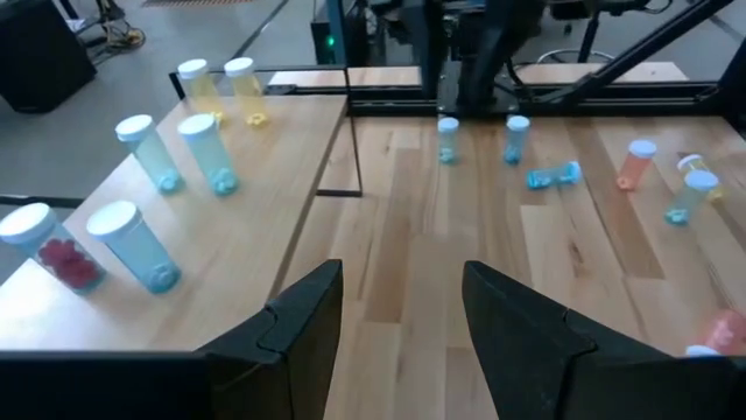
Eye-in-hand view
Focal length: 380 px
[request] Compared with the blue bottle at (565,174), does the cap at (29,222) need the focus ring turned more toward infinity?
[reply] no
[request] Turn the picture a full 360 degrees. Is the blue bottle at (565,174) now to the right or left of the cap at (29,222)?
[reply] right
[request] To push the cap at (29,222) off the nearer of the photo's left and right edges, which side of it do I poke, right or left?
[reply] right
